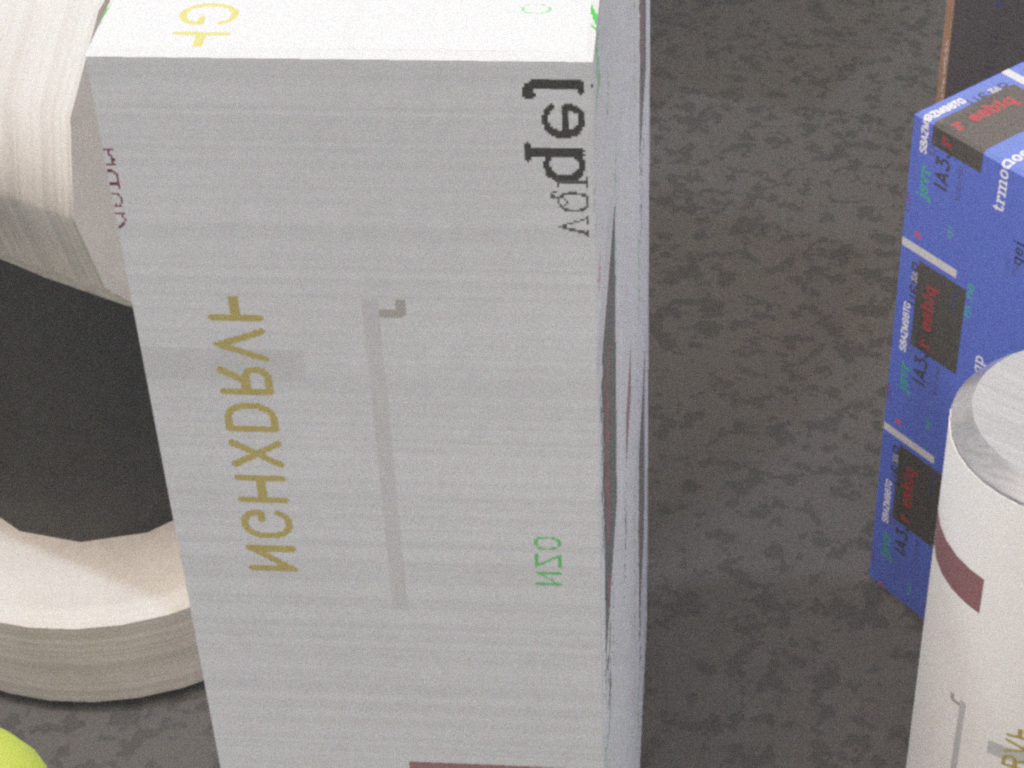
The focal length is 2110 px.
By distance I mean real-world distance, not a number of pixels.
measured distance the spot at pixel x=288, y=506 to the spot at pixel x=874, y=134	50.7 centimeters
distance from camera to the spot at pixel x=355, y=221	24.4 centimeters
greater camera distance (the spot at pixel x=874, y=134, the spot at pixel x=991, y=483)	the spot at pixel x=874, y=134
the spot at pixel x=509, y=652 distance from viewpoint	28.8 centimeters
